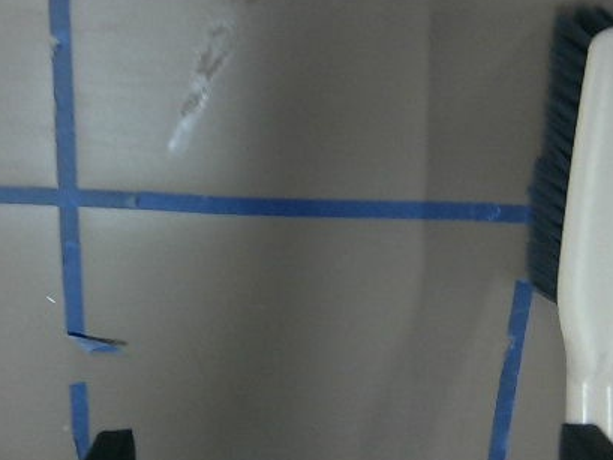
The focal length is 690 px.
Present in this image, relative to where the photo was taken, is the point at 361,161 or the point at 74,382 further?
the point at 74,382

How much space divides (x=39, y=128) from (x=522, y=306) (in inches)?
10.52

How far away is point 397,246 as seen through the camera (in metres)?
0.365

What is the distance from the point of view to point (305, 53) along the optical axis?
330mm

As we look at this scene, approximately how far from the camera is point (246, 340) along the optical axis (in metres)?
0.384

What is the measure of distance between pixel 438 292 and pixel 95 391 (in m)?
0.200

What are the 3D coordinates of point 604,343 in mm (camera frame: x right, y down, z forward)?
(134, 51, 319)

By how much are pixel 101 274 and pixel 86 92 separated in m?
0.098

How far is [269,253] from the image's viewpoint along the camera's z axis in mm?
367

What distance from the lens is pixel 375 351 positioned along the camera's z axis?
1.267ft

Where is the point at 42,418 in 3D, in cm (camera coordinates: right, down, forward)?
(-15.2, 10.9, 40.2)

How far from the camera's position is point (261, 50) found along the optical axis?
1.082ft

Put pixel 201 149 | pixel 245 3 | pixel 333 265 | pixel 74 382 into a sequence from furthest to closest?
pixel 74 382, pixel 333 265, pixel 201 149, pixel 245 3

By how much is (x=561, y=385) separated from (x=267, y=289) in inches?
6.78

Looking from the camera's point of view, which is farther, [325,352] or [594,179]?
[325,352]

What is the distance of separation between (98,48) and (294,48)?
95 mm

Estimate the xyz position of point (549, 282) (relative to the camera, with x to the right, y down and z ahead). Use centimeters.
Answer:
(12.4, 2.7, 36.1)

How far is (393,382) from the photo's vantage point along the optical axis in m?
0.393

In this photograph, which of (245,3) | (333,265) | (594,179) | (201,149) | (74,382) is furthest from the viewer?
(74,382)

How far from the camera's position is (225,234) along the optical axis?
0.363 meters

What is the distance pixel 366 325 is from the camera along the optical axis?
1.250ft

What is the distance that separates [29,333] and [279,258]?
146 millimetres

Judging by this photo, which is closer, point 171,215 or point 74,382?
point 171,215
